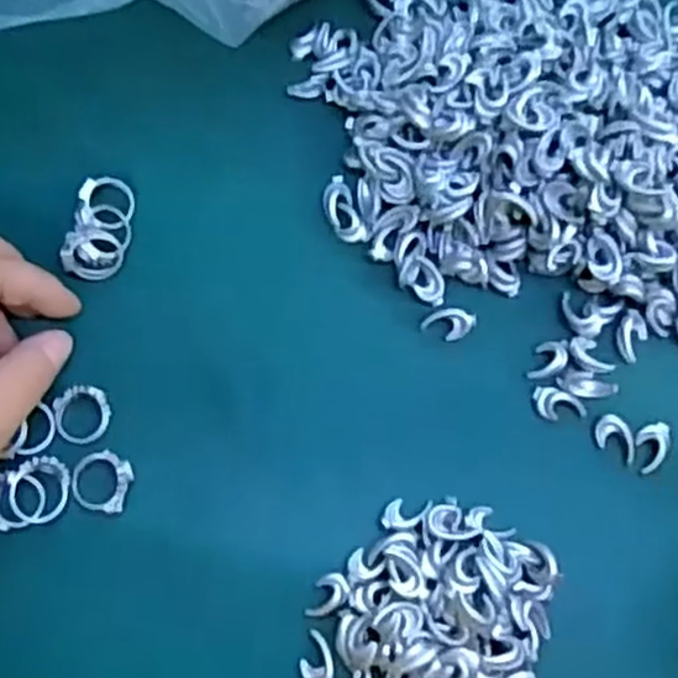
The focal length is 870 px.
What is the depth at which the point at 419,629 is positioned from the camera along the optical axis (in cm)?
31.0

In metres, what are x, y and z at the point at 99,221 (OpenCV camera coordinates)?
(-0.096, -0.047, 0.342)

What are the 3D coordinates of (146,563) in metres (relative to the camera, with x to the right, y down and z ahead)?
(-0.073, 0.085, 0.324)

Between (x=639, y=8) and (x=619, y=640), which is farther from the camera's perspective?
(x=639, y=8)

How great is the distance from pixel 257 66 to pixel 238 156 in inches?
1.66

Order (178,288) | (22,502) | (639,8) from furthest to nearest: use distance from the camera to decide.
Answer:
(639,8), (178,288), (22,502)

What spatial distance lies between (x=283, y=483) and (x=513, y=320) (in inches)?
4.41

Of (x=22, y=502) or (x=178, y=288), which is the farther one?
(x=178, y=288)

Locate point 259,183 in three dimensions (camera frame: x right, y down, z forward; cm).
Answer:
(-3.4, -6.5, 36.2)

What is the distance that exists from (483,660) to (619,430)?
10.2cm

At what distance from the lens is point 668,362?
1.159 feet

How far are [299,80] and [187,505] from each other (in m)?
0.18

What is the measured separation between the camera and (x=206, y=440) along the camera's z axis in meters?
0.34

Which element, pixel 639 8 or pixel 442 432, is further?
pixel 639 8

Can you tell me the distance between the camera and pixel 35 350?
1.032ft

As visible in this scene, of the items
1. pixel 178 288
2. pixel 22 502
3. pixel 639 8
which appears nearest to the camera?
pixel 22 502

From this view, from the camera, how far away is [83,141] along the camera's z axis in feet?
1.19

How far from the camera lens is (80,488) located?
0.32 metres

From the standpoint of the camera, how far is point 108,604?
319 millimetres

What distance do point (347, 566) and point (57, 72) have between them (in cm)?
23.9

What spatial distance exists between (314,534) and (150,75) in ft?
0.67

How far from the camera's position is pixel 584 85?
348 mm

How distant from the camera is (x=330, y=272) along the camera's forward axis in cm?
35.4
